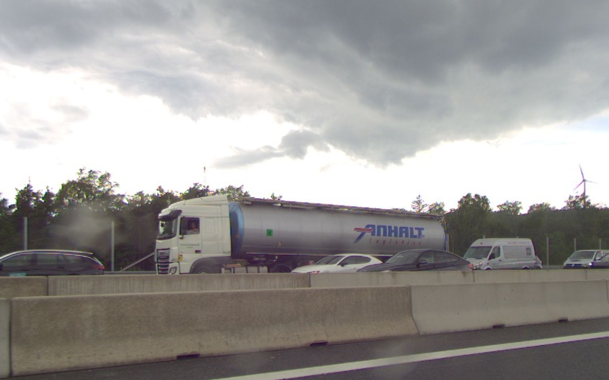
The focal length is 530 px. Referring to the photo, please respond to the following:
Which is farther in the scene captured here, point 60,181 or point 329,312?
point 60,181

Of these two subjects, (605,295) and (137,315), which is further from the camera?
(605,295)

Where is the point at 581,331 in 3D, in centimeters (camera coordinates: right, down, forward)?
(478, 237, 929)

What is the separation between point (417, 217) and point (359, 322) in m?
21.9

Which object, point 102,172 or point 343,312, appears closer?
point 343,312

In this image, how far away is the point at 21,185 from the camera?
68490 mm

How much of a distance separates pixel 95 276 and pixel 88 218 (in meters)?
62.5

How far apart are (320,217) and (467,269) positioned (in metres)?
10.1

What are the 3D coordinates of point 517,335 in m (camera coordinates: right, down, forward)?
(3.40, 2.25, 8.51)

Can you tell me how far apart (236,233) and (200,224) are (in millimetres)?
1822

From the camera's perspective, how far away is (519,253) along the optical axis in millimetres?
34304

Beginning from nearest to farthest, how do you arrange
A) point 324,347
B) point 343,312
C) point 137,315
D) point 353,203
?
point 137,315 → point 324,347 → point 343,312 → point 353,203

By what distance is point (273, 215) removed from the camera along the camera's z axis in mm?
23958

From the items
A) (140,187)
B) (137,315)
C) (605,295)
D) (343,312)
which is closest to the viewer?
(137,315)

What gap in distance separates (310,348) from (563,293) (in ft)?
21.8

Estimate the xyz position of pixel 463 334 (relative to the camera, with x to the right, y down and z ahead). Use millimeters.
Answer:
(2661, 2337, 8897)

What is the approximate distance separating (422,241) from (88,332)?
2480 centimetres

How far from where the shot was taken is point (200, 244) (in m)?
21.7

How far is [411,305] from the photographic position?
8.82 metres

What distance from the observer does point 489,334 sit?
8650mm

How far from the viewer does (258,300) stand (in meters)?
7.22

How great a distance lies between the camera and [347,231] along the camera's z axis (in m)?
26.2

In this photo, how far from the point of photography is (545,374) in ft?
19.9
